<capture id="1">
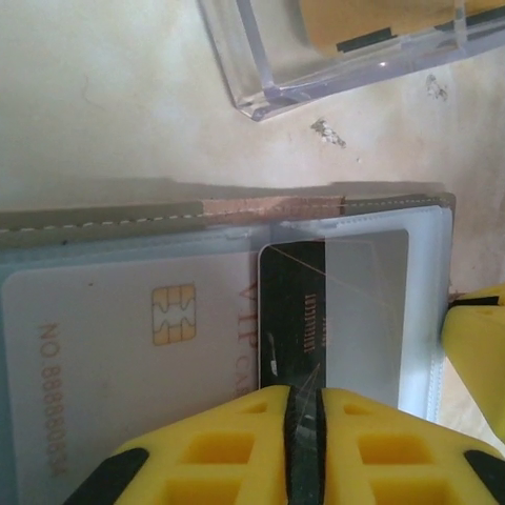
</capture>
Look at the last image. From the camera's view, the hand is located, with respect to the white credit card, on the right.
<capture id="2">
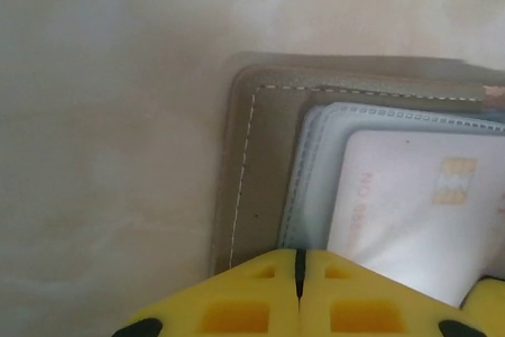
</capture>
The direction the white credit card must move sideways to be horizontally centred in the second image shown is left.
